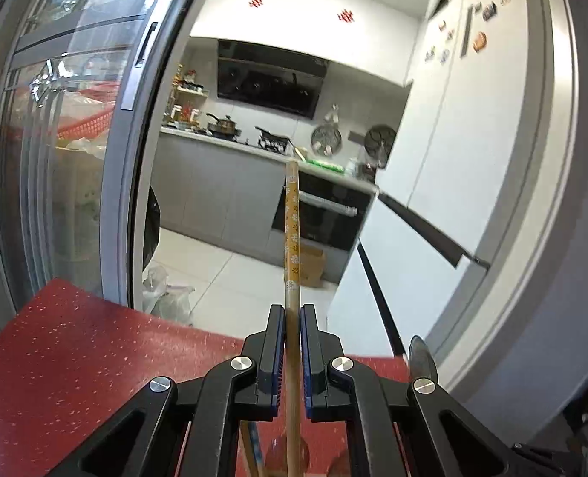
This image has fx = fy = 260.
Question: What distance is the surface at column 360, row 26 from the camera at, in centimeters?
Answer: 142.5 cm

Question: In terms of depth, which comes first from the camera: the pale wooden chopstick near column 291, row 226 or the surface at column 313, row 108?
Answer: the pale wooden chopstick near column 291, row 226

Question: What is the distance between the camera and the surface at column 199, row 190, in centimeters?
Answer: 181.1 cm

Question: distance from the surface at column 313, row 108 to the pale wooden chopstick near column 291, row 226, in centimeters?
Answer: 217.0 cm

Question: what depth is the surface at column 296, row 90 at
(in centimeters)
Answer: 196.1 cm

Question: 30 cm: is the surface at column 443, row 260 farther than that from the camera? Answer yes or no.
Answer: yes

